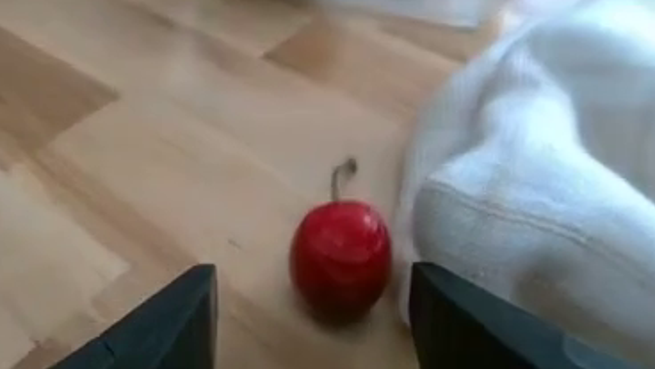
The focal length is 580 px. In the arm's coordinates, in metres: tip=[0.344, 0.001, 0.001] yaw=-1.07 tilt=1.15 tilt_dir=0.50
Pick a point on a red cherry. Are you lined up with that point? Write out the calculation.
Red cherry: pixel (340, 259)
Going straight down, the gripper lands at: (320, 304)
Gap right in the picture ≈ 0.005 m
Gap up in the picture ≈ 0.007 m
Picture right, in the arm's axes = (cos(yaw), sin(yaw)) = (cos(-1.07), sin(-1.07)) = (0.480, -0.877)
Picture up, in the arm's axes = (-sin(yaw), cos(yaw)) = (0.877, 0.480)
Move = gap right × picture right + gap up × picture up = 0.005 × (0.480, -0.877) + 0.007 × (0.877, 0.480) = (0.009, -0.001) m
New position = tip + move = (0.344, 0.001) + (0.009, -0.001) = (0.353, 0.000) m
Distance to move = √(0.009² + (-0.001)²) = 0.009 m
Lined up (within 0.02 m)? 0.009 < 0.02, so yes
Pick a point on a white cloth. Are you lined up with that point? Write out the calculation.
White cloth: pixel (629, 205)
Going straight down, the gripper lands at: (320, 304)
Gap right in the picture ≈ 0.050 m
Gap up in the picture ≈ 0.002 m
Picture right, in the arm's axes = (cos(yaw), sin(yaw)) = (cos(-1.07), sin(-1.07)) = (0.480, -0.877)
Picture up, in the arm's axes = (-sin(yaw), cos(yaw)) = (0.877, 0.480)
Move = gap right × picture right + gap up × picture up = 0.050 × (0.480, -0.877) + 0.002 × (0.877, 0.480) = (0.026, -0.043) m
New position = tip + move = (0.344, 0.001) + (0.026, -0.043) = (0.370, -0.042) m
Distance to move = √(0.026² + (-0.043)²) = 0.050 m
Lined up (within 0.02 m)? 0.050 ≥ 0.02, so no
